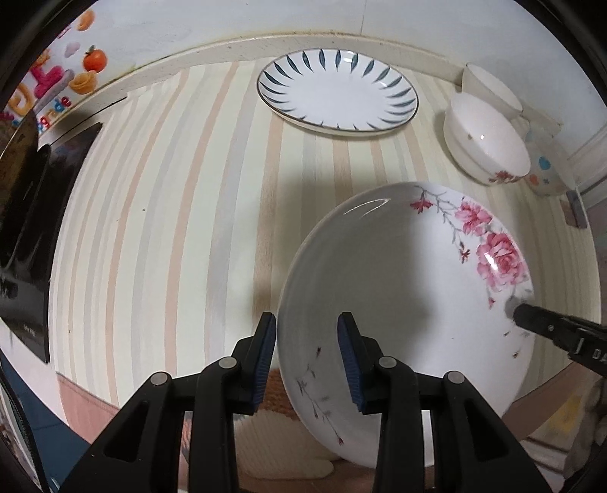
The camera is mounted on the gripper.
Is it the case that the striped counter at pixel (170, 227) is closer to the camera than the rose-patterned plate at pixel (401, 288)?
No.
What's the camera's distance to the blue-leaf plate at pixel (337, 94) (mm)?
225 mm.
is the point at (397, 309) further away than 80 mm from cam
Yes.
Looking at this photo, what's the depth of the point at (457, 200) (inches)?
5.5 in.
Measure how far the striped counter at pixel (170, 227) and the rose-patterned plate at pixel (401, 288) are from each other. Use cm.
19.6 cm.
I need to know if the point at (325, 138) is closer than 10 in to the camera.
Yes.
